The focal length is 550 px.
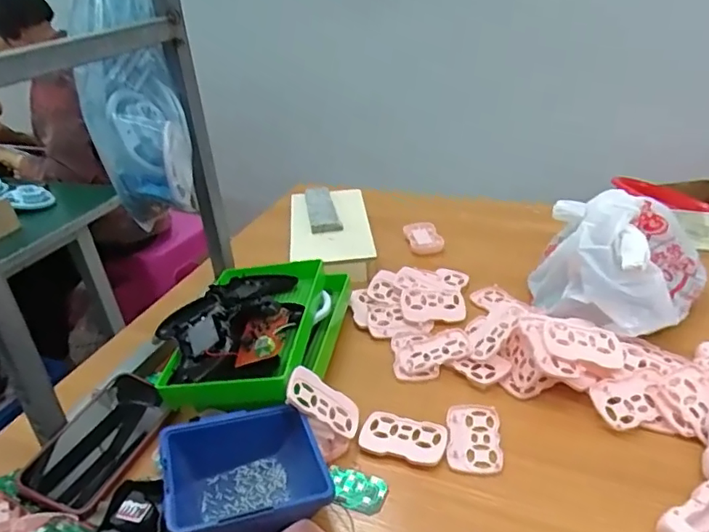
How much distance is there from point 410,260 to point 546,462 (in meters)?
0.423

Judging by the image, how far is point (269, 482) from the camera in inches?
21.32

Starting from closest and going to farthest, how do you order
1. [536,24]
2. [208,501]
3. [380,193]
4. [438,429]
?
[208,501] → [438,429] → [380,193] → [536,24]

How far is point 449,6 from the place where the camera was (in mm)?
1274

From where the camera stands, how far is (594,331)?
0.648m

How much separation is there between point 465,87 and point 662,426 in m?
1.010

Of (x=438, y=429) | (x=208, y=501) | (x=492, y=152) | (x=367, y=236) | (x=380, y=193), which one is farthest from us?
(x=492, y=152)

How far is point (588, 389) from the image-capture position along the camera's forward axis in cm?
60.1

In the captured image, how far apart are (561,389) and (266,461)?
334mm

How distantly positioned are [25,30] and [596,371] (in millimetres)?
1586

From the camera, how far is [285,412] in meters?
0.566

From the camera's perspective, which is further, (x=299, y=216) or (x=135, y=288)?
(x=135, y=288)

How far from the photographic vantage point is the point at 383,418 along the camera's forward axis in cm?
60.2

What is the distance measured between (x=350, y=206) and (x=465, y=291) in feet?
0.923

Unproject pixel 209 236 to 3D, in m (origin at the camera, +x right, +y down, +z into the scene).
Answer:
(-0.213, -0.043, 0.812)

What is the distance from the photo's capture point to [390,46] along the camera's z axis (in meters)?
1.231

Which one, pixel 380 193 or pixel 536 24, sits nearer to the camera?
pixel 380 193

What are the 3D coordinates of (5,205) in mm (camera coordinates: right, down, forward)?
(-706, -123, 1118)

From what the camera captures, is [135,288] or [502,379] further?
[135,288]

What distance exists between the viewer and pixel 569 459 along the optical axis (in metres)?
0.548

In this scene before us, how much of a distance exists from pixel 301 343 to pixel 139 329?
0.999 feet

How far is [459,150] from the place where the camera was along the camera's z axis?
4.867 feet

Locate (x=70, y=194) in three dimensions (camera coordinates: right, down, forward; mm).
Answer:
(-740, -186, 1438)
